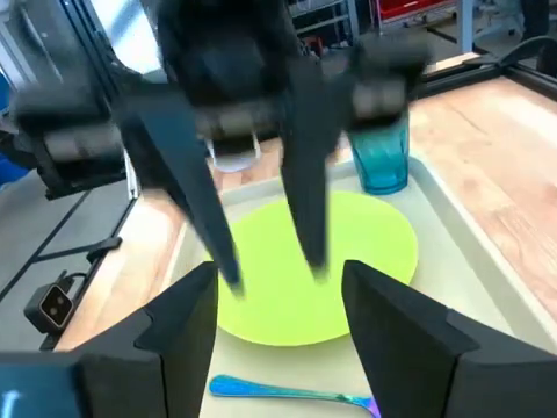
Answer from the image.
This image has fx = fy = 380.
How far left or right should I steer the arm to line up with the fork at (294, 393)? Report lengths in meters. Should be 0.032 meters right.
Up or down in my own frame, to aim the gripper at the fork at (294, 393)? Shift down.
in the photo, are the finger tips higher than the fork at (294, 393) Yes.
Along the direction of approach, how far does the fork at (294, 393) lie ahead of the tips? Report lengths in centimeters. 14.5 centimeters forward.
